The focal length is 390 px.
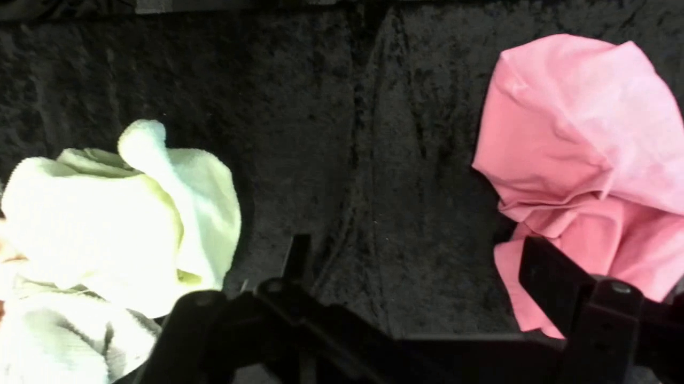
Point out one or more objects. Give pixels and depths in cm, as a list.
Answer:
- single crumpled pink cloth (588,144): 27.3 cm

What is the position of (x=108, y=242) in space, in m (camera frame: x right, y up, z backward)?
(-0.154, -0.031, -0.257)

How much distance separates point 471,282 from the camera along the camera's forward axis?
0.36 m

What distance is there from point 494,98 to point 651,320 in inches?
8.53

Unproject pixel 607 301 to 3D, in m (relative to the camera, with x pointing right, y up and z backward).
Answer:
(0.073, -0.029, -0.108)

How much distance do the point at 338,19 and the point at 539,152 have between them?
185mm

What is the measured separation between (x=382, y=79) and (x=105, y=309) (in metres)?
0.30

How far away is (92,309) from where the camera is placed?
317mm

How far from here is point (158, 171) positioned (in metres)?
0.25

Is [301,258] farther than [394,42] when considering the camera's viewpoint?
No

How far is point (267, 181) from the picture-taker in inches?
13.54

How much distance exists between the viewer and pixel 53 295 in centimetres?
30.6

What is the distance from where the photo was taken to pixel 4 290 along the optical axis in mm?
314

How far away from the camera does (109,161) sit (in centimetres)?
29.3

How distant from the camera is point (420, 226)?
0.35 m

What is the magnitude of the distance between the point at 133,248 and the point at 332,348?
22.4 cm

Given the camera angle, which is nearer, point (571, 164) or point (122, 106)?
point (571, 164)
